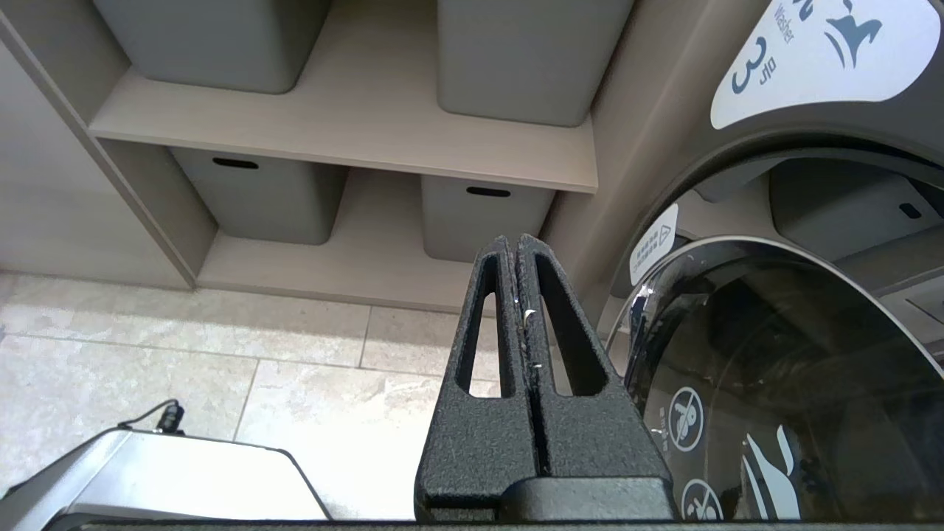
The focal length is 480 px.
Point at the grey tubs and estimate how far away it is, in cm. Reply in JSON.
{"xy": [472, 214], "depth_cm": 91.1}
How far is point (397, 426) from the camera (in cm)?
90.7
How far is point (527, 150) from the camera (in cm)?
71.1
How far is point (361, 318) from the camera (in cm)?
101.8
